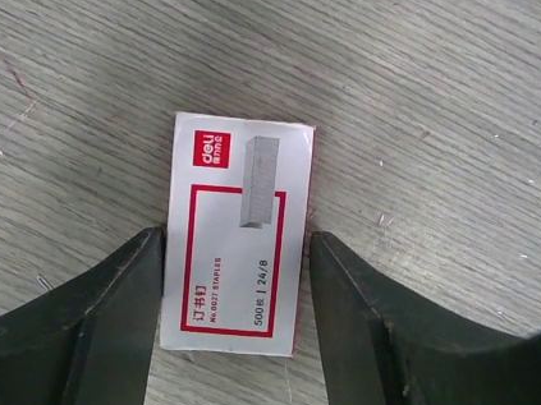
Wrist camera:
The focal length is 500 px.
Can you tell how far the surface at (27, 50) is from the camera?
14.1 cm

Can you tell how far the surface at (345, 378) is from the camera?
10.0 cm

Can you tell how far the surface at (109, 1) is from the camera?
14.1 cm

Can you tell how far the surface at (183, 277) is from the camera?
14.5 cm

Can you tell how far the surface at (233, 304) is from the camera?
14.7 cm

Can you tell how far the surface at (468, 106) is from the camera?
15.2 cm

